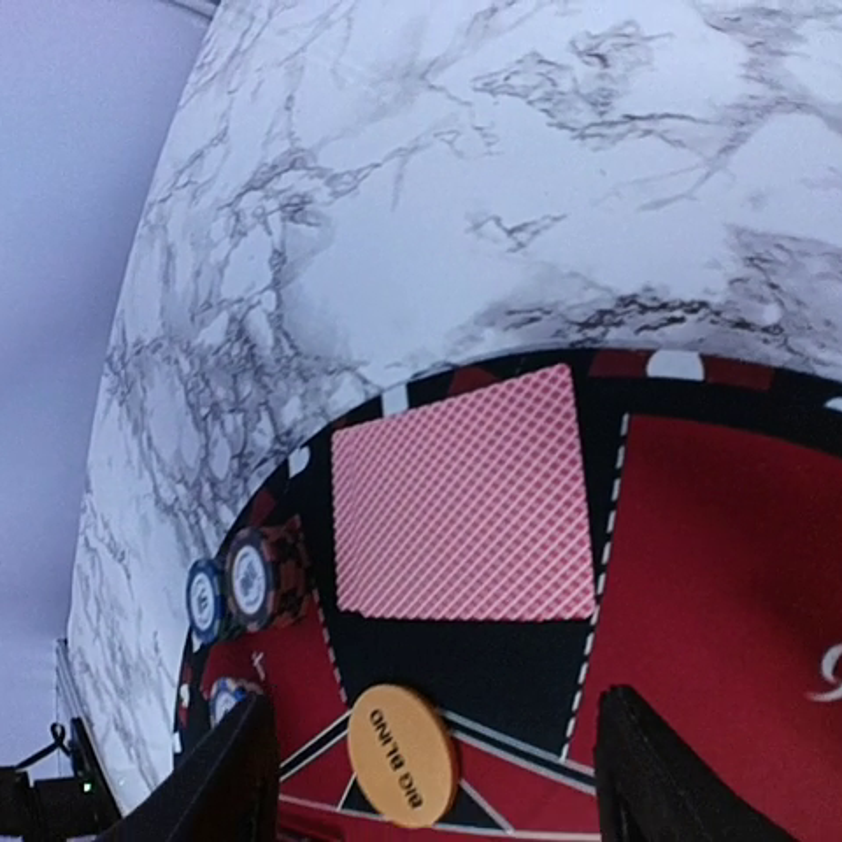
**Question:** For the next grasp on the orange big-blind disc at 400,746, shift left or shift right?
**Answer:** Left.

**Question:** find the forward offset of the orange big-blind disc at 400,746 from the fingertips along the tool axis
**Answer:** 0.046 m.

